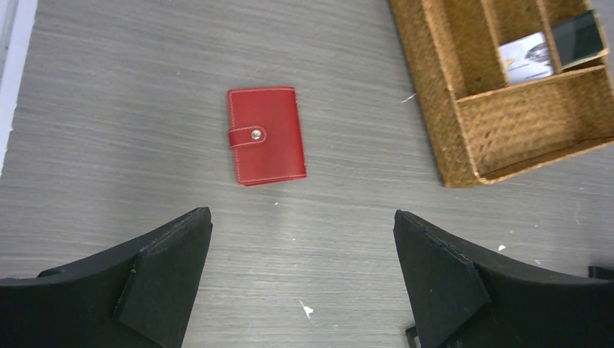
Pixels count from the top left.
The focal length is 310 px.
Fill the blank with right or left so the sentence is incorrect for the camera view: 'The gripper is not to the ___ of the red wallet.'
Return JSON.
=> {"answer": "right"}
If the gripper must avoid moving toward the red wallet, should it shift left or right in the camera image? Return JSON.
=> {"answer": "right"}
